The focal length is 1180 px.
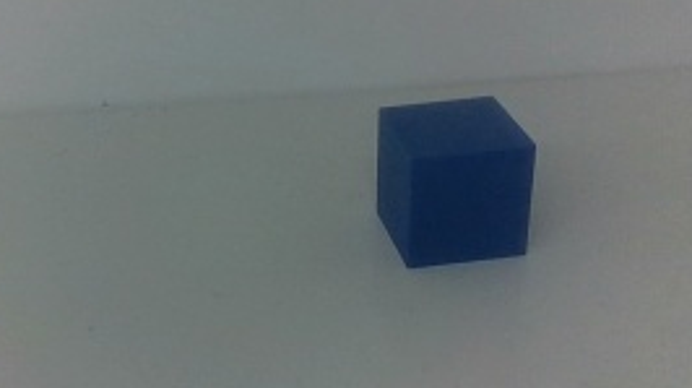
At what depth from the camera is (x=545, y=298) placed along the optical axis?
18.23 inches

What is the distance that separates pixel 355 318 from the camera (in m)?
0.45

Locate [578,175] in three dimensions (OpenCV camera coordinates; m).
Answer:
(0.105, -0.008, 0.555)

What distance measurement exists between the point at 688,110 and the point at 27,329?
1.168ft

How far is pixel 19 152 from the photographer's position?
573mm

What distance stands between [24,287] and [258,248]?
9.8 centimetres

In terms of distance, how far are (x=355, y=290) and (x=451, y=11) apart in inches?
8.39

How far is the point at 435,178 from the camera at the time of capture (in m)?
0.46

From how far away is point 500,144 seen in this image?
46.4 centimetres

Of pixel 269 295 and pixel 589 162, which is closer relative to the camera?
pixel 269 295

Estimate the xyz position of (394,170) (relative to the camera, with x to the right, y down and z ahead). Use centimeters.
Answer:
(1.9, -0.9, 48.1)

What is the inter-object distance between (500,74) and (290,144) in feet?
0.44

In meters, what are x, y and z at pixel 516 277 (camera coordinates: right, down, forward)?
(0.067, 0.033, 0.476)

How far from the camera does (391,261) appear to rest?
486 millimetres

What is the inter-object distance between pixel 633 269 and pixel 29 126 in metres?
0.31

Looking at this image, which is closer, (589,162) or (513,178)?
(513,178)

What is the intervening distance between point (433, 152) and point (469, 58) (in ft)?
0.62

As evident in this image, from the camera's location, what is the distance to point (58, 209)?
51.9 centimetres

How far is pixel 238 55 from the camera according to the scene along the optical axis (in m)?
0.62

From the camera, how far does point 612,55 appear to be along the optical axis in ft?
2.14
